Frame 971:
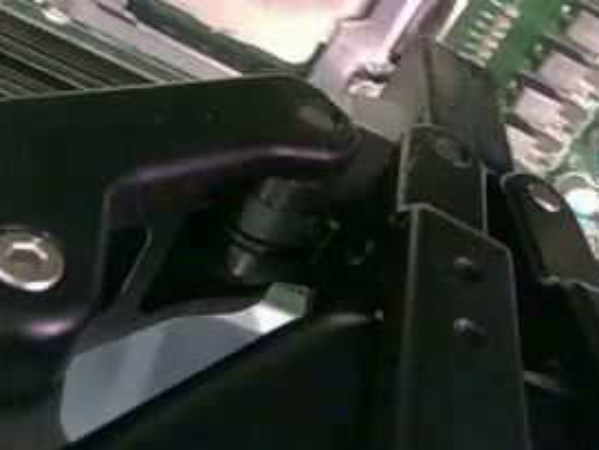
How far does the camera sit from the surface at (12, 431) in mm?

Depth: 75 mm.

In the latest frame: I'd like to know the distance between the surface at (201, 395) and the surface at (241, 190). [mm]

Approximately 37 mm.

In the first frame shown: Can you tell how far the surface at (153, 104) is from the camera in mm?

The surface at (153, 104) sits about 101 mm away.

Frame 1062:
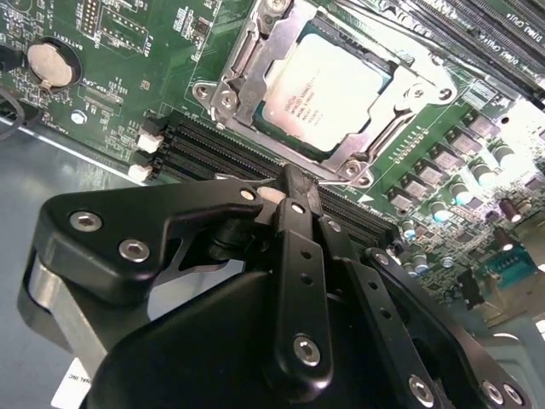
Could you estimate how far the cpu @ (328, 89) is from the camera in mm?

146 mm or so.

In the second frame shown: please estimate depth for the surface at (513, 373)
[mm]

Depth: 170 mm.

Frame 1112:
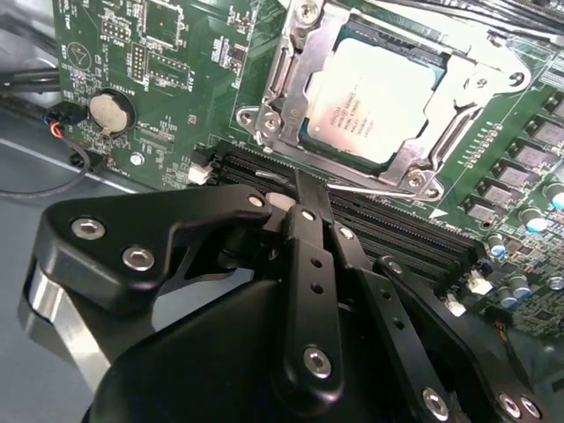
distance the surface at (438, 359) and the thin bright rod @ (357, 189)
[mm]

Roughly 90 mm.

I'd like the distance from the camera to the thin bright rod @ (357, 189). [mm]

Maybe 173 mm.

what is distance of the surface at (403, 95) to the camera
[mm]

It's roughly 136 mm from the lens.

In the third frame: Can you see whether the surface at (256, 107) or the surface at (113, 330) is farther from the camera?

The surface at (256, 107) is farther.

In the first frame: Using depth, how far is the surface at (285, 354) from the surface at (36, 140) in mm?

32 mm

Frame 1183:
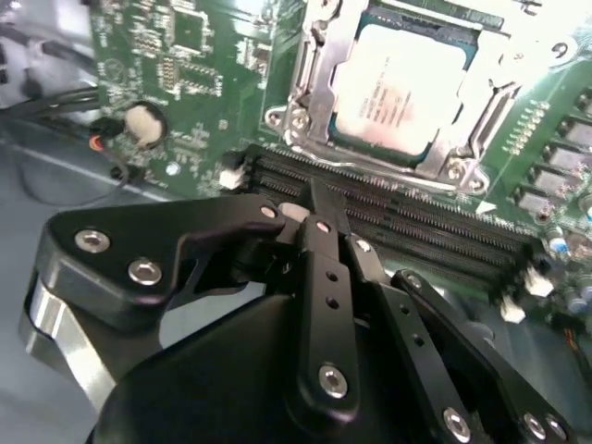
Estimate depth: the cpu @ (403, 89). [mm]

140 mm, roughly.

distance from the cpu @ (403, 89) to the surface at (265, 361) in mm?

The distance is about 114 mm.

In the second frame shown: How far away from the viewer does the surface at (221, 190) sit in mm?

110 mm.

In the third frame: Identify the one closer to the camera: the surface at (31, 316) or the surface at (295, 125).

The surface at (31, 316) is nearer the lens.

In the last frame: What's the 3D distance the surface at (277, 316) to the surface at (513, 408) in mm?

It's about 57 mm.

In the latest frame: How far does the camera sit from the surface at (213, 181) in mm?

I'd say 202 mm.

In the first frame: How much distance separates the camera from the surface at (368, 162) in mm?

About 123 mm.

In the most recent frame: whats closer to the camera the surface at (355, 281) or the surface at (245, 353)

Going with the surface at (245, 353).

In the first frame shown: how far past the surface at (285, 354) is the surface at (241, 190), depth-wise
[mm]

Around 24 mm deeper.

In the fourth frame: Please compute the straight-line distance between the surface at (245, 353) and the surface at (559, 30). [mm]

I get 142 mm.

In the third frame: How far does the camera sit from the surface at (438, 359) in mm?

100 mm or so.

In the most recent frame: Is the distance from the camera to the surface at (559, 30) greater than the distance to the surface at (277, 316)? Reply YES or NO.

YES

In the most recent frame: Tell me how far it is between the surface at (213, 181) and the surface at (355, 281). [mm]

About 118 mm.

